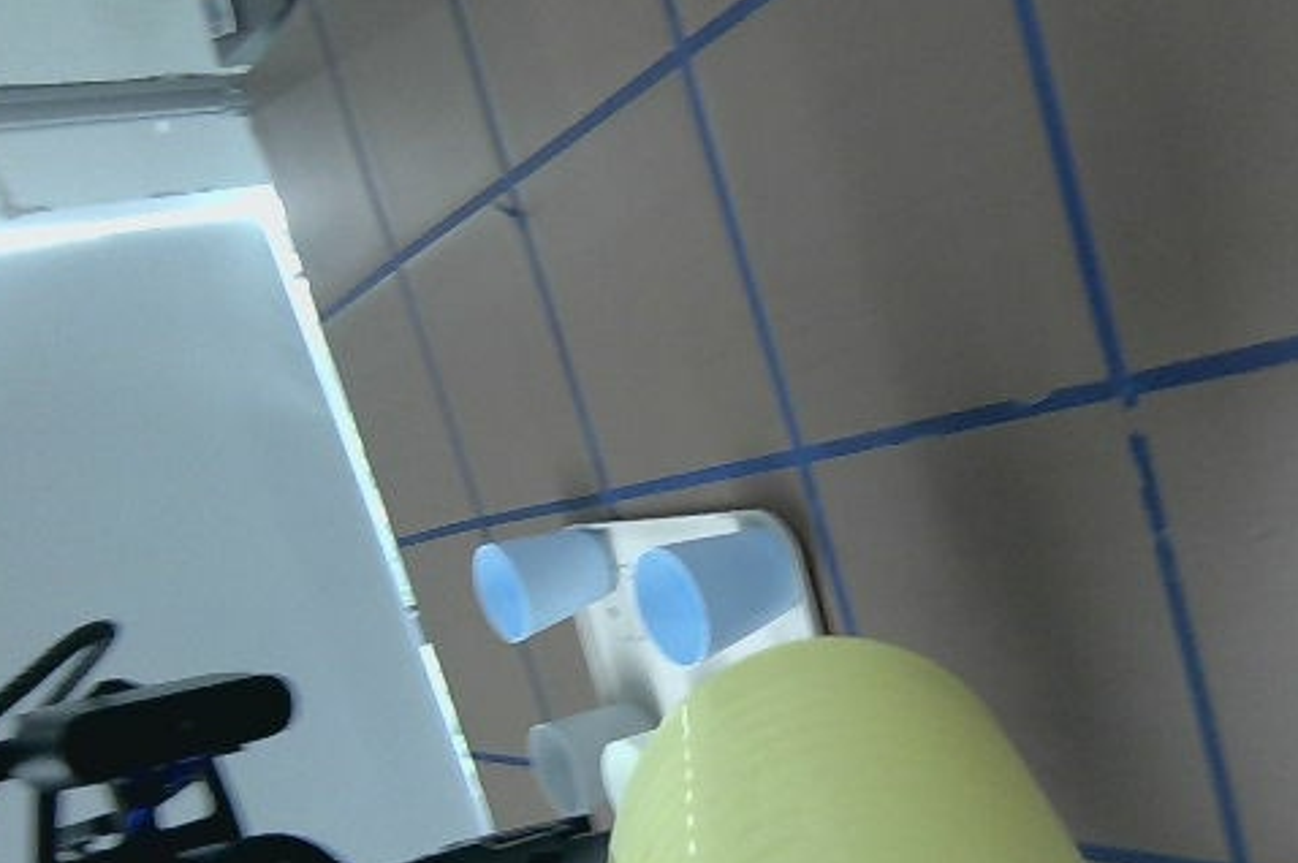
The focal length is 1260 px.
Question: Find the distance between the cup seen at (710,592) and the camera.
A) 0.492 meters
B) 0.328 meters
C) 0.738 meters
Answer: C) 0.738 meters

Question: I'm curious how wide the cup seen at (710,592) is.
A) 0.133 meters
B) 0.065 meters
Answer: B) 0.065 meters

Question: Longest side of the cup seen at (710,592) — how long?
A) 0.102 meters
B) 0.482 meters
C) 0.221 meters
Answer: A) 0.102 meters

